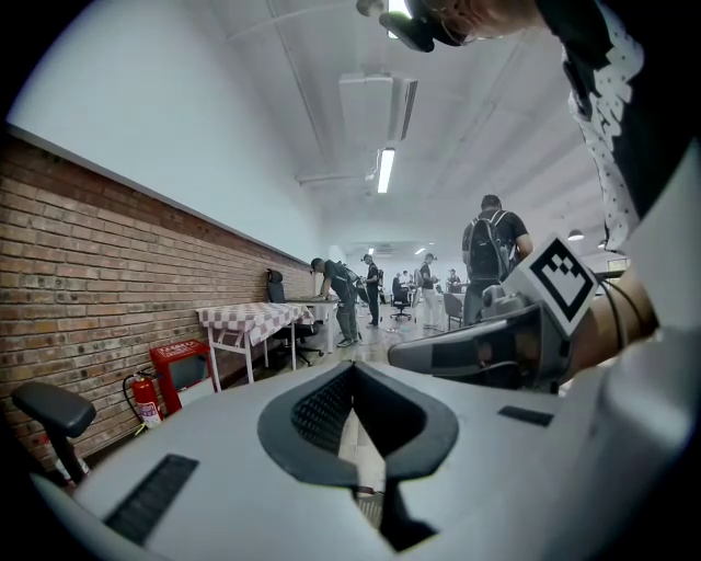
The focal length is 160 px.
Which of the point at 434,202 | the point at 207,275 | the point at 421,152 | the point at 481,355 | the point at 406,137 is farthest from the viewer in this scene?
the point at 434,202

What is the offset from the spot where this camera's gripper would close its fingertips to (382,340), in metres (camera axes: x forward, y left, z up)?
(2.716, -0.621, -1.042)

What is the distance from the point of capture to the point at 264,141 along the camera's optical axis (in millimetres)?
1517

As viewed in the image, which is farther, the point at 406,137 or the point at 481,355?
the point at 406,137

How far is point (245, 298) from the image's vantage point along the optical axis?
1618 millimetres

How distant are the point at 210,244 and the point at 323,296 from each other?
1.622m

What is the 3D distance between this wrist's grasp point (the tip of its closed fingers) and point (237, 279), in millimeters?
1781

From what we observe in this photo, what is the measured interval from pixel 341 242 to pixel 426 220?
7.747 feet

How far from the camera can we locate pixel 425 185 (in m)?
3.399

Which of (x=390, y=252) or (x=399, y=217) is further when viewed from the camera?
(x=390, y=252)

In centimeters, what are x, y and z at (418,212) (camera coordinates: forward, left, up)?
(402.5, -189.4, 178.9)

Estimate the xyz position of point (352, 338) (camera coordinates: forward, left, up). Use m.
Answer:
(2.680, -0.075, -0.988)

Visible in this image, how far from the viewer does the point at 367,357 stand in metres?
2.103

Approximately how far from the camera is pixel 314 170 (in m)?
2.870

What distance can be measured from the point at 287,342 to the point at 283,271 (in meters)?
1.128

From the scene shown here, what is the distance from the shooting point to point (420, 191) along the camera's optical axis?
3611mm

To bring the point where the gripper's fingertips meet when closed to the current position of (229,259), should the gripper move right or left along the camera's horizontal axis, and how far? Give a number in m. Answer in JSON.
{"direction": "left", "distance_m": 1.138}

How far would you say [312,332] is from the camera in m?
1.776

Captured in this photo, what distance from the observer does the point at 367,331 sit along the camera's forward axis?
3459 mm

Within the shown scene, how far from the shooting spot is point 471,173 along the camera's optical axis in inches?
108.57

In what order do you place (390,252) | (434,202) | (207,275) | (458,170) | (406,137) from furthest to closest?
(390,252), (434,202), (458,170), (406,137), (207,275)

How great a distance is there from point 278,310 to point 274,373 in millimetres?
931

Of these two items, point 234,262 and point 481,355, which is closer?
point 481,355

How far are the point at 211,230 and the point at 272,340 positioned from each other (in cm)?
157.8

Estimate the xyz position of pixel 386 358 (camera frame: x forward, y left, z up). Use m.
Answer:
(2.055, -0.513, -1.066)

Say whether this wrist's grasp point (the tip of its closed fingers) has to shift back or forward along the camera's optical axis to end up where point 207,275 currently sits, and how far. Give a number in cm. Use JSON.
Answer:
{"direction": "forward", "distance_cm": 101.5}

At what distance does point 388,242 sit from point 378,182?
173.2cm
